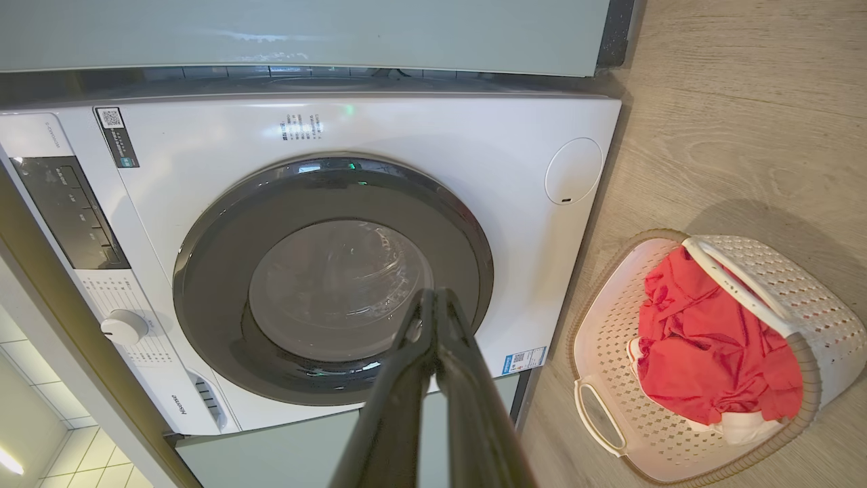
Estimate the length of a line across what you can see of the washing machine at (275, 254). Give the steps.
Physical size ~ 80.2 cm
Opposite edges: (64, 263), (579, 243)
Size in pixels = sqrt((579 - 64)**2 + (263 - 243)**2) = 515 px
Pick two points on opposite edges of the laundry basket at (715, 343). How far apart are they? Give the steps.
Physical size ~ 30.5 cm
Opposite edges: (628, 461), (782, 255)
Size in pixels = sqrt((782 - 628)**2 + (461 - 255)**2) = 257 px
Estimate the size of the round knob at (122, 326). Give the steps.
Physical size ~ 5.3 cm
Opposite edges: (110, 313), (137, 341)
Size in pixels = sqrt((137 - 110)**2 + (341 - 313)**2) = 39 px
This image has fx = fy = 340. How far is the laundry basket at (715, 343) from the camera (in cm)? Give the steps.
Distance = focal length * physical size / size in pixels = 340 * 30.5 / 257 = 40.4 cm
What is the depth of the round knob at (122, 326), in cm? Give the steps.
Distance = focal length * physical size / size in pixels = 340 * 5.3 / 39 = 46.2 cm
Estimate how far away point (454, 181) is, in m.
0.50
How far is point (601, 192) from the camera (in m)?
0.61
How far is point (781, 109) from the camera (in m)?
0.35
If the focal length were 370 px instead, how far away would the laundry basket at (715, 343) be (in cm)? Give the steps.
Distance = focal length * physical size / size in pixels = 370 * 30.5 / 257 = 43.9 cm
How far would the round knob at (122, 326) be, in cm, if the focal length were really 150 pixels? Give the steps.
Distance = focal length * physical size / size in pixels = 150 * 5.3 / 39 = 20.4 cm
